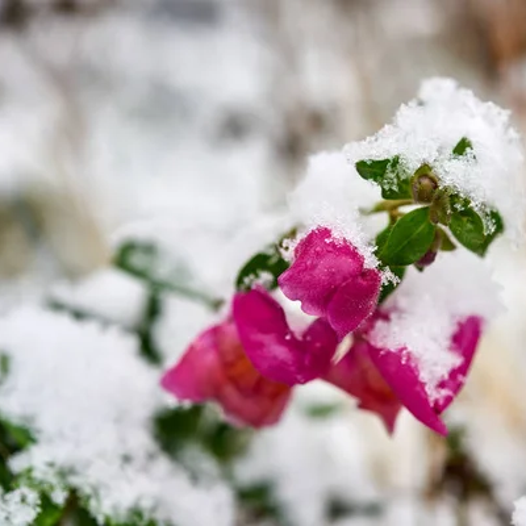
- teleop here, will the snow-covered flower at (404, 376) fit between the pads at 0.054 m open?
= Yes
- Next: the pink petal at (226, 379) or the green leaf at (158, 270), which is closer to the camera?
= pink petal
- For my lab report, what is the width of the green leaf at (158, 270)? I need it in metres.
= 0.009
